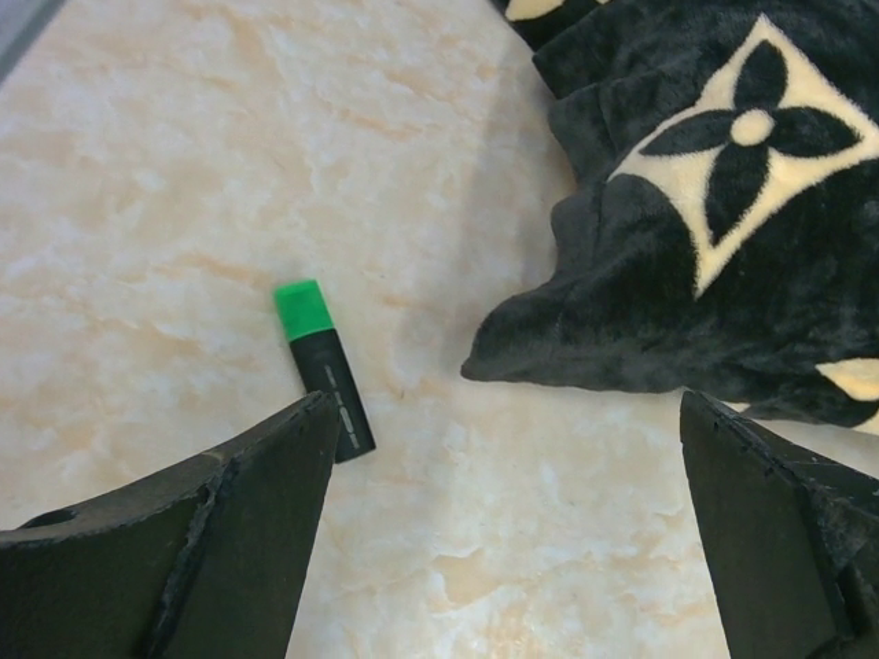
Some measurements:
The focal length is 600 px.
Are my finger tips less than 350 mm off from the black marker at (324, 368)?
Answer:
yep
